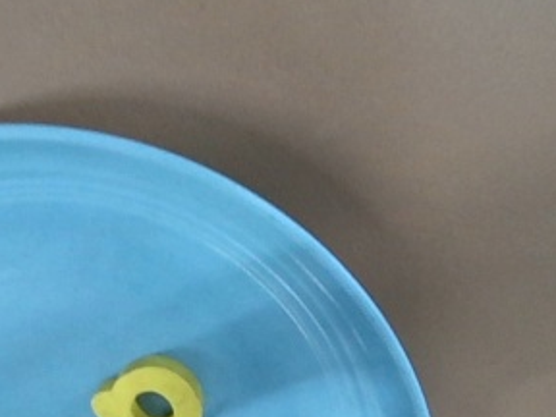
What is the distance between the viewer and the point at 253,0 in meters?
0.175

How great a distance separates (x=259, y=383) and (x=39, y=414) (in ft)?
0.197

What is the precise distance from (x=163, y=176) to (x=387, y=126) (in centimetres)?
5.6

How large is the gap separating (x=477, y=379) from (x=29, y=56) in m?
0.141

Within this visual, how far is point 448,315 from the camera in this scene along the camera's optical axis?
0.648 feet

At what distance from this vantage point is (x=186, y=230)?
0.181m

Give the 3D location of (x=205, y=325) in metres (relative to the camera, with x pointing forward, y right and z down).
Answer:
(0.190, -0.019, 0.030)

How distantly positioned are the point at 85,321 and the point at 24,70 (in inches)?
2.55

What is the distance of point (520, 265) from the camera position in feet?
0.639

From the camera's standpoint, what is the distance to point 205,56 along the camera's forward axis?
0.178 m

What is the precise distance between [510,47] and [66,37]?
104 mm

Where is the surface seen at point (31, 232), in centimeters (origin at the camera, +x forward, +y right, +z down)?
(18.1, -6.1, 0.6)

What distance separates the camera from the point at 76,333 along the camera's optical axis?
18.9 cm

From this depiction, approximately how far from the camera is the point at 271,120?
18.3 centimetres

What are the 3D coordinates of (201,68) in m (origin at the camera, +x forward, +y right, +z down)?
(0.179, -0.019, -0.033)

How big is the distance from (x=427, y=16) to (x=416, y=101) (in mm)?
20

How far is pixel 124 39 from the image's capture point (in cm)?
17.6

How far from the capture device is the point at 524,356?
0.660 feet
